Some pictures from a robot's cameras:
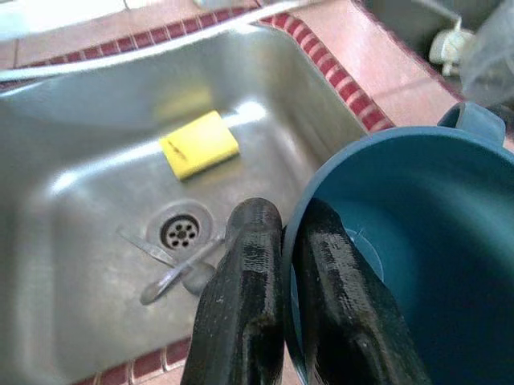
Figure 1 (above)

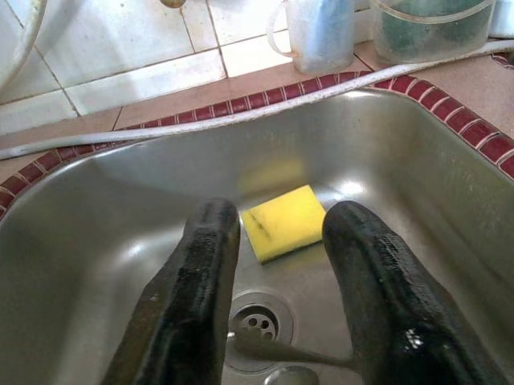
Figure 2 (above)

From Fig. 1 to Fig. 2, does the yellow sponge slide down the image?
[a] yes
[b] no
a

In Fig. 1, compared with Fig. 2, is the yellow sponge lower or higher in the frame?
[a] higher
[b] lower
a

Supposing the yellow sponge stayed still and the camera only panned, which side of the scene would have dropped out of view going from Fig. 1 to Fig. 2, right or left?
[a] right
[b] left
a

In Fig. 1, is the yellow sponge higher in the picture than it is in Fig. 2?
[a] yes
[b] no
a

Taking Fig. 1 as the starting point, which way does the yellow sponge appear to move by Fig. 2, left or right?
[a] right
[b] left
a

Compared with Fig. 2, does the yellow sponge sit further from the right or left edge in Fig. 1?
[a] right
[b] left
a

